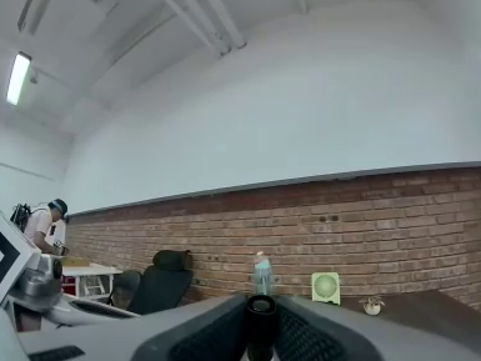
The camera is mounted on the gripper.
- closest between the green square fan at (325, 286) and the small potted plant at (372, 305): The small potted plant.
